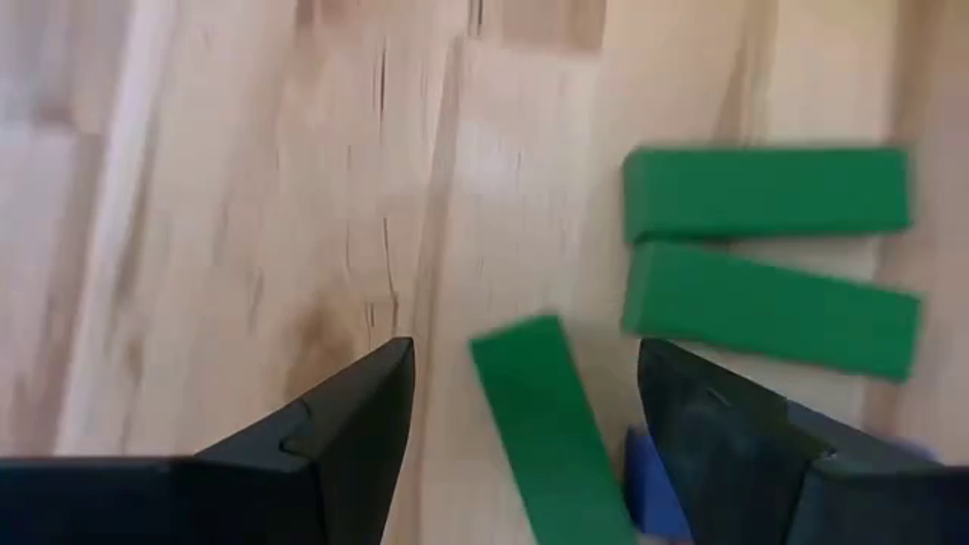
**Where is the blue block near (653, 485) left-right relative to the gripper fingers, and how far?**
right by 0.032 meters

